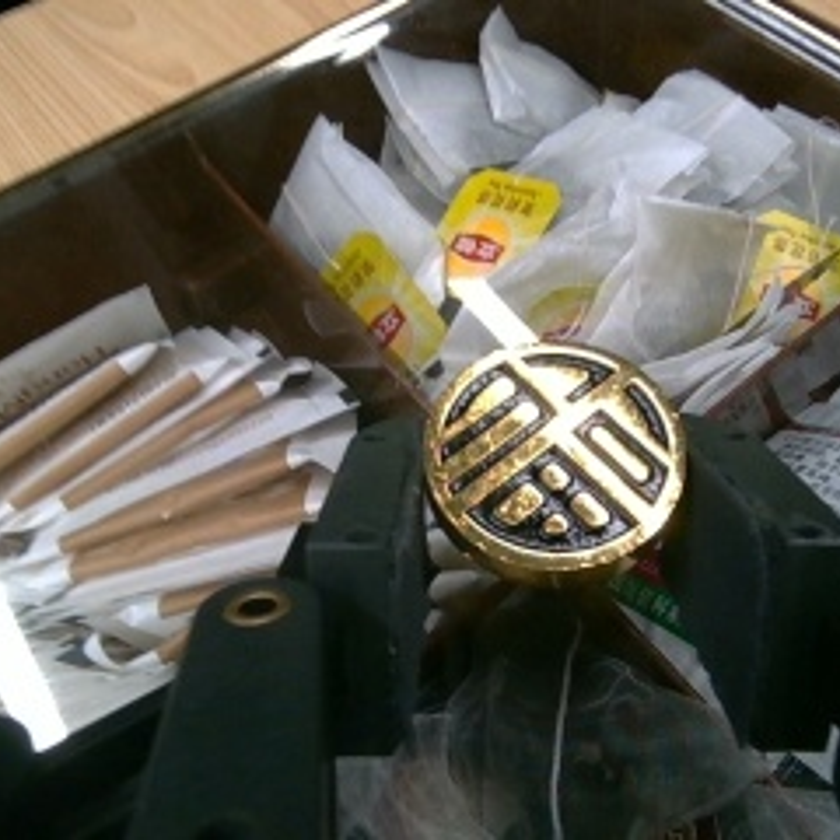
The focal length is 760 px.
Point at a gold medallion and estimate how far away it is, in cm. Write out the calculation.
Location: (551, 446)
Edges: (464, 371), (637, 545)
Size in the image = √((637 − 464)² + (545 − 371)²) = 245 px
Physical size ≈ 3.0 cm
Depth = focal length × physical size ÷ size in the image = 760 × 3.0 ÷ 245 = 9.3 cm
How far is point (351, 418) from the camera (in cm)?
15.3
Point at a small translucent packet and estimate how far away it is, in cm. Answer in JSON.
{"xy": [691, 106], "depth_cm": 18.2}
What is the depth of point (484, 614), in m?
0.112
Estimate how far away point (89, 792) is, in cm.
6.0
